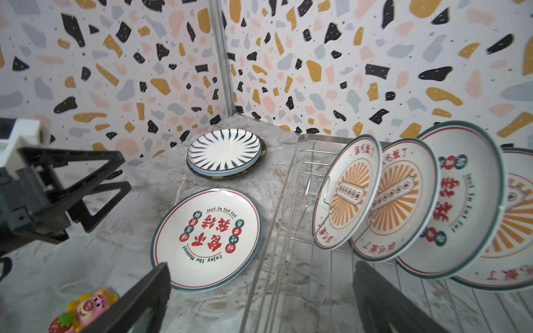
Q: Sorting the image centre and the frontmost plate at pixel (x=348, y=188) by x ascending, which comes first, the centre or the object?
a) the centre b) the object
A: a
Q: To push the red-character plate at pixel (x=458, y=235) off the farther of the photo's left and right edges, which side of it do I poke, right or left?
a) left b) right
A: b
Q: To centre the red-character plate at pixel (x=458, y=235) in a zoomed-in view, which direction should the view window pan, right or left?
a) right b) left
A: a
